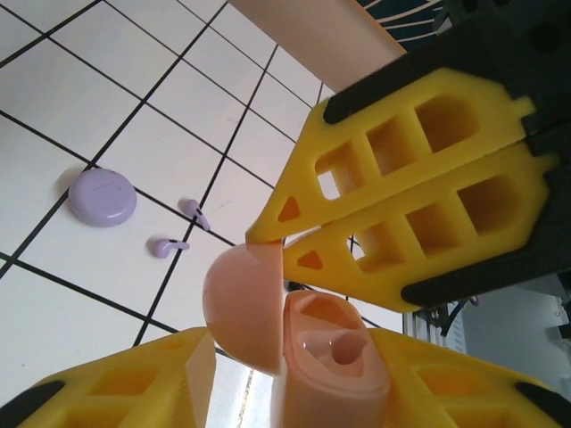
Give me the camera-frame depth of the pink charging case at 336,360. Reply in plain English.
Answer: 3.0 inches, roughly.
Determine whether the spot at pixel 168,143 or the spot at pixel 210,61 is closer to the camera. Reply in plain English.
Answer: The spot at pixel 168,143, by the look of it.
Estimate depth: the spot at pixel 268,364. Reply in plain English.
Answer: 2.5 inches from the camera.
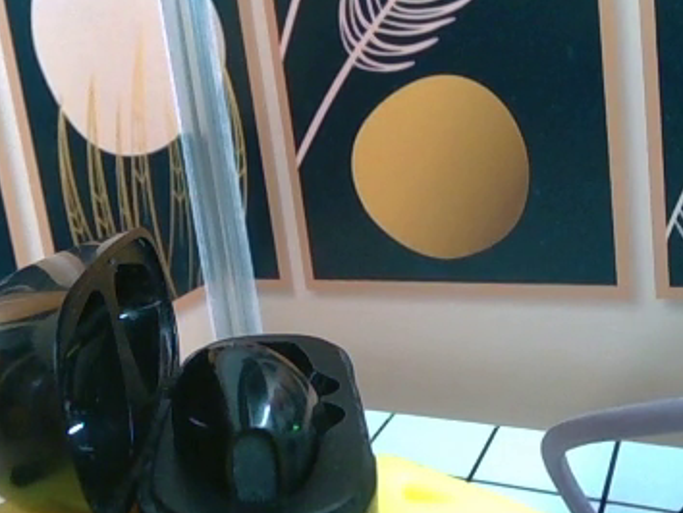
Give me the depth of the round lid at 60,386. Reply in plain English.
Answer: 2.5 inches, roughly.
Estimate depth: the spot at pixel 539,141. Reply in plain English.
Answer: 27.8 inches from the camera.
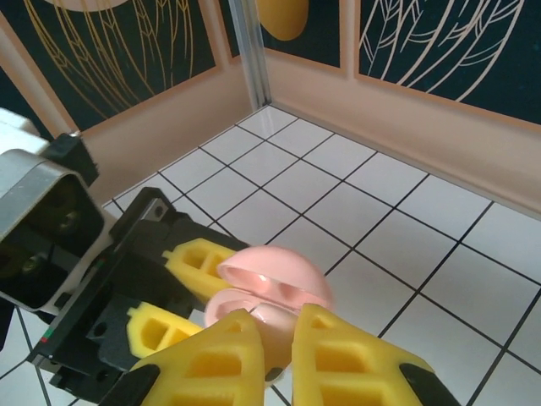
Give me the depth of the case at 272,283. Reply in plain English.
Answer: 5.0 inches, roughly.
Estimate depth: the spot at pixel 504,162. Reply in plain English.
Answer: 18.8 inches from the camera.
